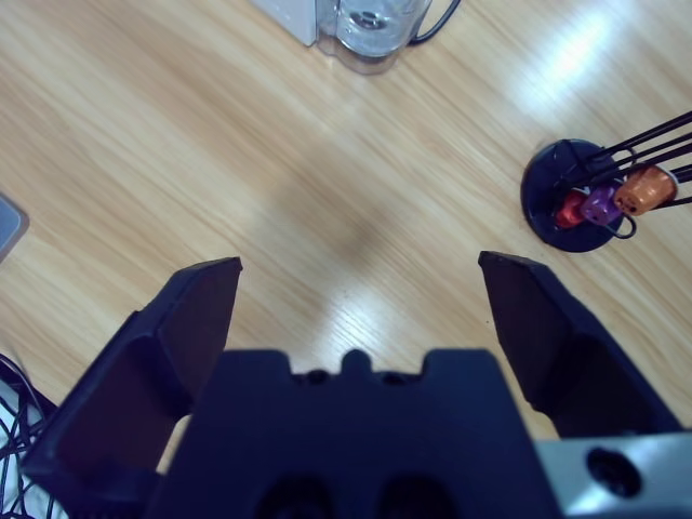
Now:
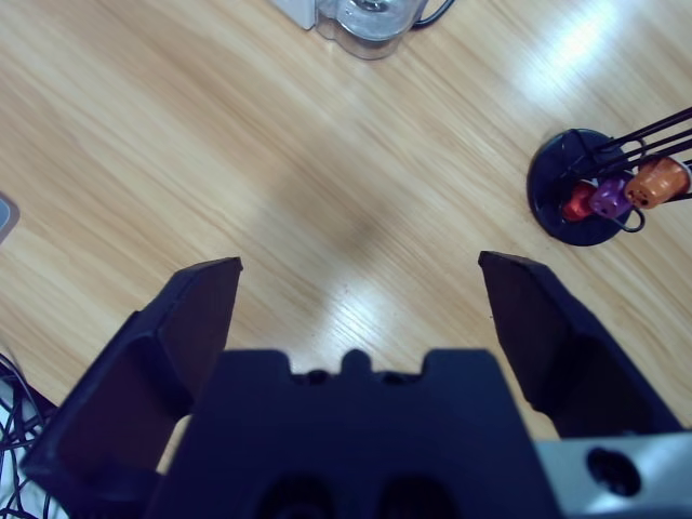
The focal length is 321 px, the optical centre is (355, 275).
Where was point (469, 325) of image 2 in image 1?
[467, 331]
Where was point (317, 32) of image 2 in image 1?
[318, 49]
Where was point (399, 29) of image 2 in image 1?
[396, 45]
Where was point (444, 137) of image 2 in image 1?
[441, 148]
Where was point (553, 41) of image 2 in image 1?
[545, 55]
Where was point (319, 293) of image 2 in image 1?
[319, 298]
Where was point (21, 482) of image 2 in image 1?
[25, 486]
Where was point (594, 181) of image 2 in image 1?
[586, 189]
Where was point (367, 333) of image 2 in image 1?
[366, 338]
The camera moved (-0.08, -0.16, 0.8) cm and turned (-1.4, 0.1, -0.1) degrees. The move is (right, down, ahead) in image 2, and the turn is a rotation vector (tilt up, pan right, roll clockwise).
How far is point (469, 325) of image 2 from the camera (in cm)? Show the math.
In image 1: (467, 331)
Lens distortion: small
Corrected for the turn = (467, 331) rotated by (1.4, -0.1, 0.1) degrees = (466, 323)
Disparity in x = 466 − 469 = -3 px, too small to triangulate
Depth ≈ 30.2 cm
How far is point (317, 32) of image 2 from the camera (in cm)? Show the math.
In image 1: (318, 49)
Lens distortion: small
Corrected for the turn = (318, 49) rotated by (1.4, -0.1, 0.1) degrees = (317, 37)
Disparity in y = 37 − 32 = 5 px, too small to triangulate
Depth ≈ 28.0 cm
